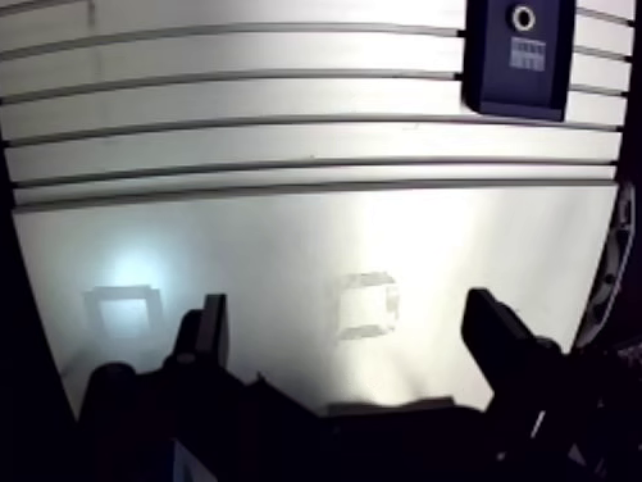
distance camera to the surface at column 583, row 85 - 55.8cm
the slotted aluminium desk at pixel column 272, row 205 distance from viewpoint - 54.0cm
the surface at column 162, row 273 z distance from camera - 55.1cm
the pale label at pixel column 529, row 53 depth (from camera) - 51.5cm
the surface at column 159, row 267 depth (from camera) - 54.7cm
lens-to-dark blue tray at pixel column 519, row 94 distance - 53.6cm
